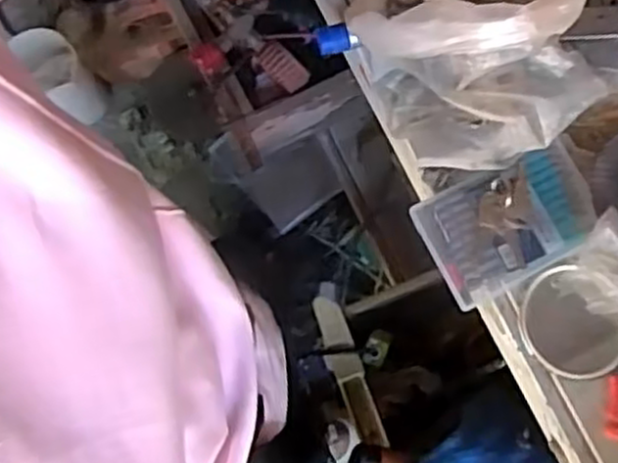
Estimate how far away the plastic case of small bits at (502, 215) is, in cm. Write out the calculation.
Opposite edges: (433, 261), (585, 179)
Real size ≈ 10.4 cm
Size in the image = √((585 - 433)² + (261 - 179)²) = 173 px
Focal length ≈ 740 px
Depth = focal length · real size / size in the image = 740 · 10.4 / 173 = 44.5 cm
